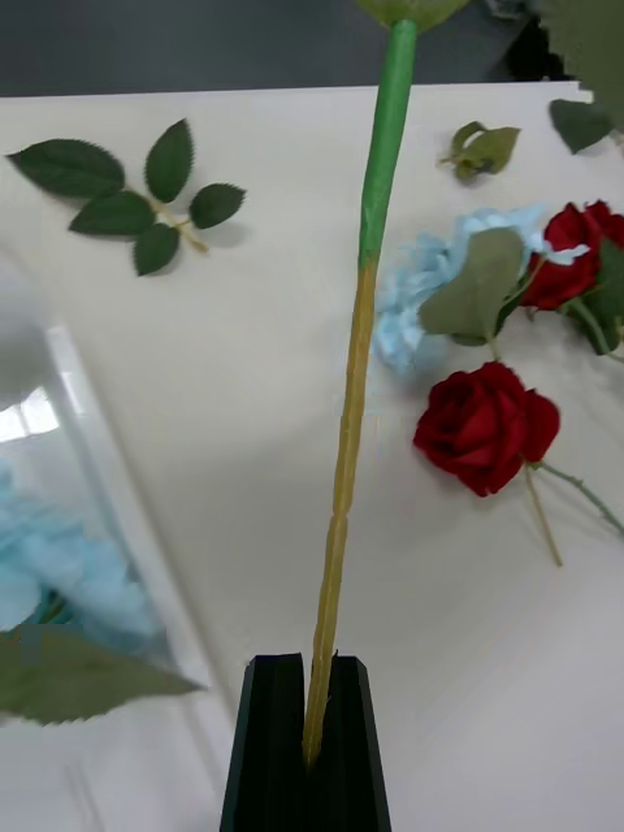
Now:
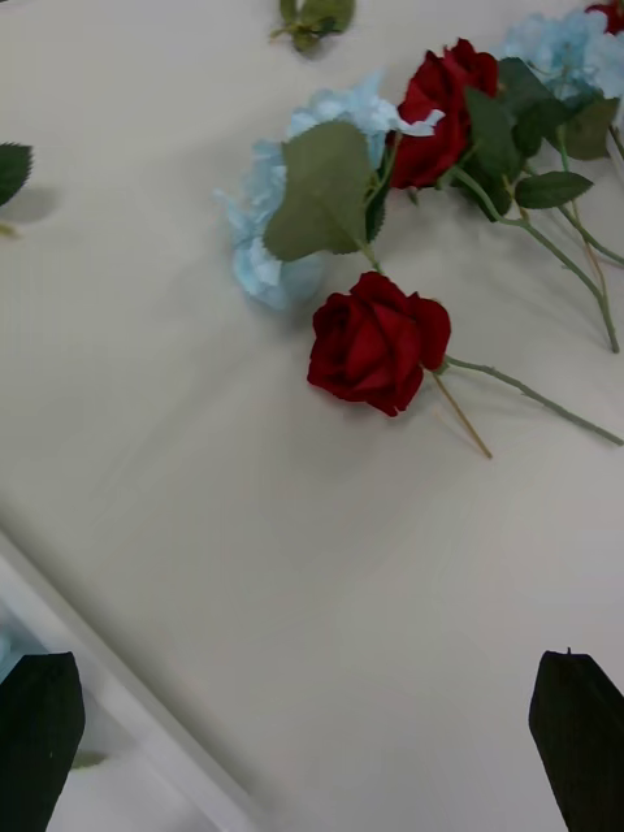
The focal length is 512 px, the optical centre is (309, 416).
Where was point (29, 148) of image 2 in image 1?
[243, 192]
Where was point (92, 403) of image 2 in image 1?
[230, 405]
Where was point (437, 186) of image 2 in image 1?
[558, 310]
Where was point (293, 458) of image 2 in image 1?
[384, 507]
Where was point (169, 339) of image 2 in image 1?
[305, 372]
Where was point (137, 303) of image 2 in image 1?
[286, 335]
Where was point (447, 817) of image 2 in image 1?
out of view
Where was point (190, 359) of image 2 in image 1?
[318, 394]
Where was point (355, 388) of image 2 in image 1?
[457, 459]
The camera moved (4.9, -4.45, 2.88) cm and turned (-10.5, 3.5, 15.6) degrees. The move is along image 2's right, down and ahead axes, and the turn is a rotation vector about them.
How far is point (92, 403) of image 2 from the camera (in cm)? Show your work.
Match in image 1: (230, 405)
Lens distortion: small
Without the rotation = (230, 405) rotated by (10.5, -3.5, -15.6) degrees = (183, 337)
Parallax in x = 183 - 92 = 91 px
Pixels from centre = 183 - 309 = -126 px
Depth = (focal length * move right - pixels from centre * move ahead) / parallax = (512 * 4.9 - (-126) * 2.88) / 91 = (2508.8 - (-362.88)) / 91 = 2871.68 / 91 = 31.6 cm
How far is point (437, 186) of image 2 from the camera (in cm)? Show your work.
Match in image 1: (558, 310)
Lens distortion: small
Without the rotation = (558, 310) rotated by (10.5, -3.5, -15.6) degrees = (484, 149)
Parallax in x = 484 - 437 = 47 px
Pixels from centre = 484 - 309 = 175 px
Depth = (focal length * move right - pixels from centre * move ahead) / parallax = (512 * 4.9 - 175 * 2.88) / 47 = (2508.8 - 504) / 47 = 2004.8 / 47 = 42.7 cm
